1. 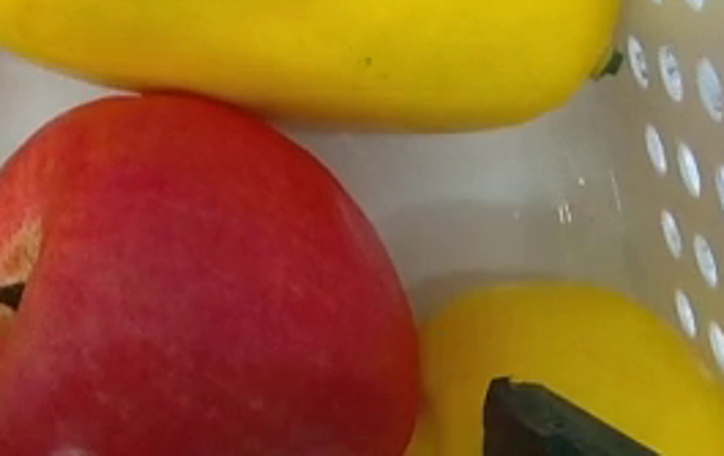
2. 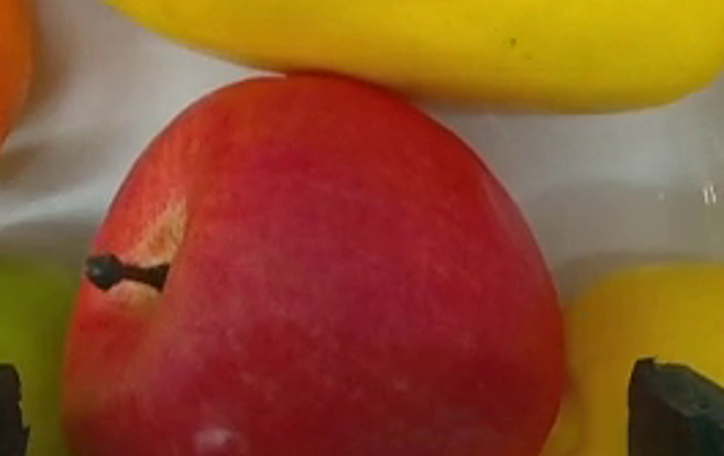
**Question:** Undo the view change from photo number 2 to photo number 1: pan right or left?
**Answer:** left

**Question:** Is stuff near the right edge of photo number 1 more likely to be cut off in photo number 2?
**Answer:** yes

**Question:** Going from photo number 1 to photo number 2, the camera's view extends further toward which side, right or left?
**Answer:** left

